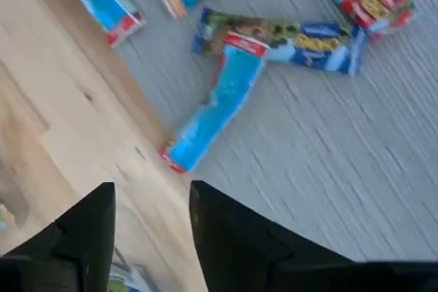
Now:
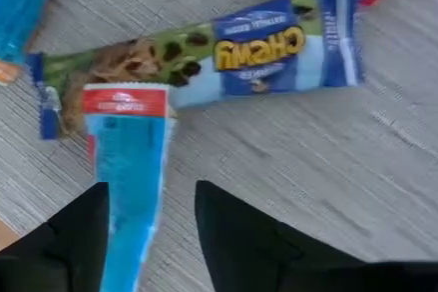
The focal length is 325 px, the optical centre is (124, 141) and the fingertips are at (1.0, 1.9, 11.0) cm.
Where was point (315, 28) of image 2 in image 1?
[345, 43]
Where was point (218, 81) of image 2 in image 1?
[291, 52]
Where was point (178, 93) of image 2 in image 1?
[271, 51]
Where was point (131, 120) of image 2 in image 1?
[246, 55]
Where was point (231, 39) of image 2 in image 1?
[306, 34]
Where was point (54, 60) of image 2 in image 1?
[218, 14]
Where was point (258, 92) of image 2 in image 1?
[307, 65]
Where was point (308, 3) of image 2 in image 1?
[346, 30]
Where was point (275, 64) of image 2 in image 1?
[321, 53]
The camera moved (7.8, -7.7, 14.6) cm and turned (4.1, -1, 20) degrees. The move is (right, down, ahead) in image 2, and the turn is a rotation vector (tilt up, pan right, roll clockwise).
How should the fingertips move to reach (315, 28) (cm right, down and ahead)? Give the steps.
Same point in image 1: (345, 43)
Lens distortion: small, but the parallax is too slight for a reliable depth
Estimated depth ≈ 12.1 cm
Right of the camera = (x − centre x) × depth ÷ focal length = (315 − 124) × 12.1 ÷ 325 = 7.1 cm
Down from the camera = (y − centre y) × depth ÷ focal length = (28 − 141) × 12.1 ÷ 325 = -4.2 cm
From the fingertips = (right, down, depth) − fingertips = (7.1, -4.2, 12.1) − (1.0, 1.9, 11.0) = (6.1, -6.1, 1.1) cm
Between the fingers? no
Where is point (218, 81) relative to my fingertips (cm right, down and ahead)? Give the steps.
Same point in image 1: (291, 52)
Lens distortion: small
Without the rotation = (291, 52) rotated by (-4.1, 1, -20) degrees = (258, 24)
Parallax in y = 24 − 81 = -57 px
Pixels from centre = 24 − 141 = -117 px
Depth = (focal length × move down − pixels from centre × move ahead) ÷ parallax = (325 × (-7.7) − (-117) × 14.6) ÷ (-57) = (-2502.5 − (-1708.2)) ÷ (-57) = -794.3 ÷ (-57) = 13.9 cm
Right of the camera = (x − centre x) × depth ÷ focal length = (218 − 124) × 13.9 ÷ 325 = 4.0 cm
Down from the camera = (y − centre y) × depth ÷ focal length = (81 − 141) × 13.9 ÷ 325 = -2.6 cm
From the fingertips = (right, down, depth) − fingertips = (4.0, -2.6, 13.9) − (1.0, 1.9, 11.0) = (3.0, -4.5, 2.9) cm
Between the fingers? no
